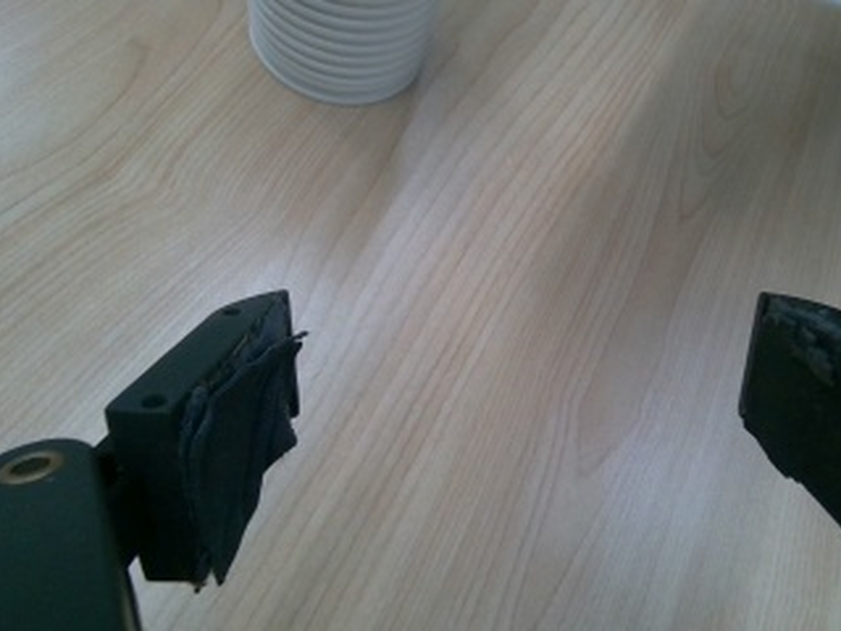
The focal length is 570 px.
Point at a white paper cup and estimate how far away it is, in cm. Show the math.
Location: (340, 48)
Endpoints: (258, 52), (424, 52)
Apparent size = 424 - 258 = 166 px
True size ≈ 6.5 cm
Depth = focal length × true size / apparent size = 570 × 6.5 / 166 = 22.3 cm
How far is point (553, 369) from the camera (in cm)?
21.1
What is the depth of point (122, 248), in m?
0.19
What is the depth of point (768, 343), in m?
0.08
